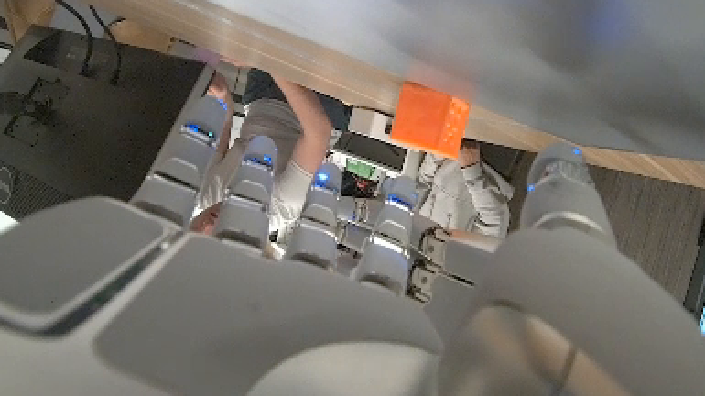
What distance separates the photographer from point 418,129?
37.2 cm

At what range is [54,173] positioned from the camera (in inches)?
31.20

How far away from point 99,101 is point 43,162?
0.145 meters

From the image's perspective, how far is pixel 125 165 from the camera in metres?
0.737

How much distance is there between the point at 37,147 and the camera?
82.6 centimetres

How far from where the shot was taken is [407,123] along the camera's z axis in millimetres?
381

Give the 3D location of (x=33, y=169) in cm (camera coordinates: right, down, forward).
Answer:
(-59.0, -5.3, 81.4)

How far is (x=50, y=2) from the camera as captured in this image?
1484 millimetres

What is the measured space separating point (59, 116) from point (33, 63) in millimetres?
194

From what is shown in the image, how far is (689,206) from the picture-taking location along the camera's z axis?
49.91 inches

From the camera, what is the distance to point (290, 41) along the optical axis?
35.4cm

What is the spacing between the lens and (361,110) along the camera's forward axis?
2.435ft

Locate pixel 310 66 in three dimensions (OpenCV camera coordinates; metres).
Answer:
(-0.047, -0.142, 0.469)

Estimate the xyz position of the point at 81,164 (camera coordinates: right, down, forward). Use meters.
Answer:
(-0.482, -0.060, 0.774)
